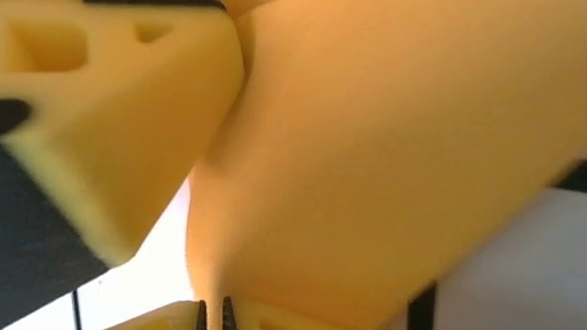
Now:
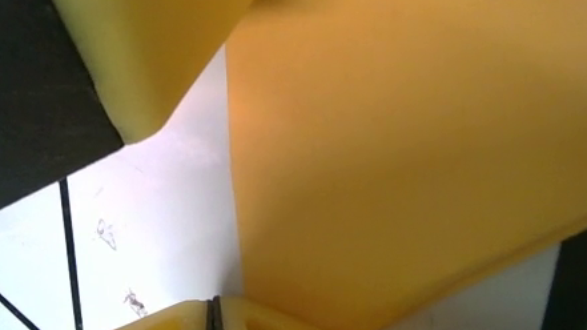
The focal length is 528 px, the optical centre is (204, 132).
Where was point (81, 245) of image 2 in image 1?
[84, 294]
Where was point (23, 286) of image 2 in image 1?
out of view
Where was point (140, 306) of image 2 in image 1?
out of view
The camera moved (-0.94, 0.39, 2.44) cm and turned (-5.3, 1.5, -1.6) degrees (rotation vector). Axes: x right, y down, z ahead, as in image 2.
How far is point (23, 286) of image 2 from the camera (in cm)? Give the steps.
Same point in image 1: out of view, so can't triangulate
Estimated depth ≈ 16.0 cm
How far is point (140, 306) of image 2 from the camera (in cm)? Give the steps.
Same point in image 1: out of view, so can't triangulate
Estimated depth ≈ 11.4 cm
